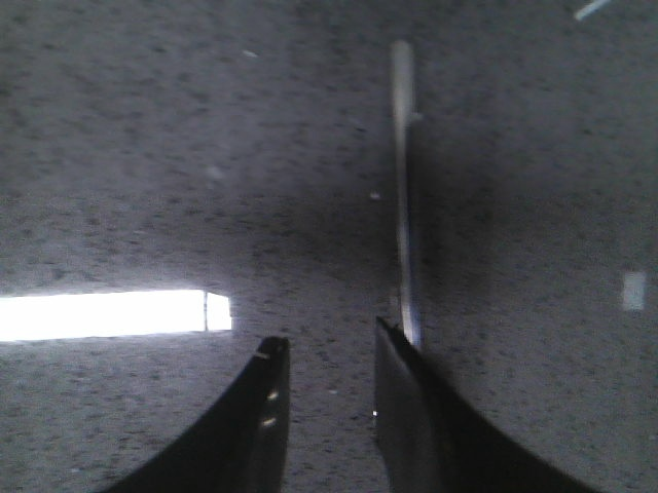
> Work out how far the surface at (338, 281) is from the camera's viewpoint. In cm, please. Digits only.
21.9
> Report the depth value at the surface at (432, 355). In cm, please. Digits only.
22.8
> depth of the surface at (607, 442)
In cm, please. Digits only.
24.3
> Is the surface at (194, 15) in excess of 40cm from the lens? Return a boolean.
false
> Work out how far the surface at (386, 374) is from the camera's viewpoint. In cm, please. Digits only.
10.0
